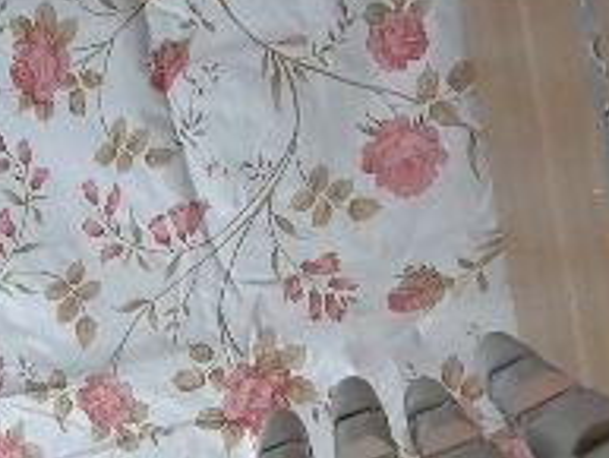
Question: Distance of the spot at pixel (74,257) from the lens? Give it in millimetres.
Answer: ~613 millimetres

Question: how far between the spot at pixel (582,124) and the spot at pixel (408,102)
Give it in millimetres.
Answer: ~269 millimetres

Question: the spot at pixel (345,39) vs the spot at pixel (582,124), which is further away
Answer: the spot at pixel (345,39)

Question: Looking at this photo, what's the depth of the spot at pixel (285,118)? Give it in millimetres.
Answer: ~601 millimetres

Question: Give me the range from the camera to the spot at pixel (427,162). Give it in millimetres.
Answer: ~571 millimetres

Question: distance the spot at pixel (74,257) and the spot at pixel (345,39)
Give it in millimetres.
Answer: ~287 millimetres

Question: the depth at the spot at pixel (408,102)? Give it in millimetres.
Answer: ~584 millimetres

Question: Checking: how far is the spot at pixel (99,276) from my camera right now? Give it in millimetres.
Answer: ~605 millimetres

